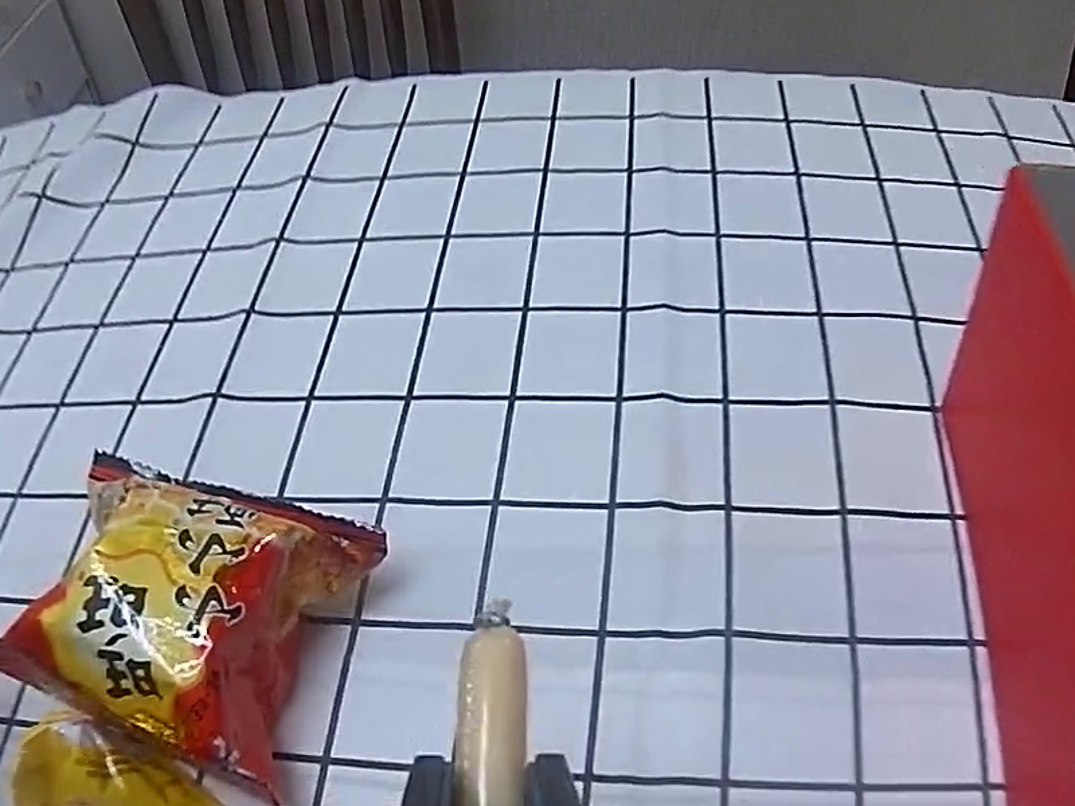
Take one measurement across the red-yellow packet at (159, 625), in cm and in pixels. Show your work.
True size ≈ 7.2 cm
Endpoints: (116, 726), (219, 489)
Size in pixels = √((219 - 116)² + (726 - 489)²) = 258 px
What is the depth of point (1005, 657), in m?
0.26
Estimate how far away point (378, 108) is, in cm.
48.1
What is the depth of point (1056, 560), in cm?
22.1
